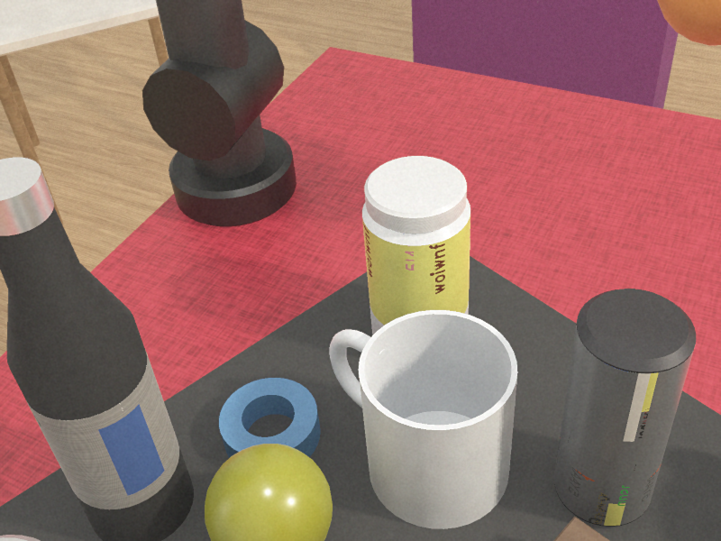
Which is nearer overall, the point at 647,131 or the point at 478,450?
the point at 478,450

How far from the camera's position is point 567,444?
439 millimetres

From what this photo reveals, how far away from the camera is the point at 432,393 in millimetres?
511

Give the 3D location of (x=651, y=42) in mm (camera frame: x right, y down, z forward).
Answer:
(598, -468, 1749)

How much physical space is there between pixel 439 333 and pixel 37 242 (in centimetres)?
22.3

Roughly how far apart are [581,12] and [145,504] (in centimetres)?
159.3

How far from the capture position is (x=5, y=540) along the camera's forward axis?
44.1 cm

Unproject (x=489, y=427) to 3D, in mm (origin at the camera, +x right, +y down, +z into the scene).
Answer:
(64, 78, 419)

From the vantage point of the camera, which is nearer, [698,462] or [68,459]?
[68,459]

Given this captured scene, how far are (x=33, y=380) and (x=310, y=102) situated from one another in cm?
49.0

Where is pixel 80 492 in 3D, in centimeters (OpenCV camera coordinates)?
(-14.5, 11.5, 44.1)

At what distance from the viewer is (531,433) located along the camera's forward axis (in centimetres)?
51.0

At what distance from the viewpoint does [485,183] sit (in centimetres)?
69.7

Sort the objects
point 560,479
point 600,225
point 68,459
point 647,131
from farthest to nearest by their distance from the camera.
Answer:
point 647,131 > point 600,225 > point 560,479 > point 68,459

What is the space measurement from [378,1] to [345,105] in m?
2.051

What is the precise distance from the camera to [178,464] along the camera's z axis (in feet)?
1.526

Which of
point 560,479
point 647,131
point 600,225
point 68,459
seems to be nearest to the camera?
point 68,459

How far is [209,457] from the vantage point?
0.513 meters

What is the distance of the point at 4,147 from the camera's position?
223.3 centimetres

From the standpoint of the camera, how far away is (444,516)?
45.8 centimetres

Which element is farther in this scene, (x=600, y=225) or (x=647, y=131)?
(x=647, y=131)

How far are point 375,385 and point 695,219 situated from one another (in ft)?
1.040

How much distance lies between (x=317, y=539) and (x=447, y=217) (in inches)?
7.33
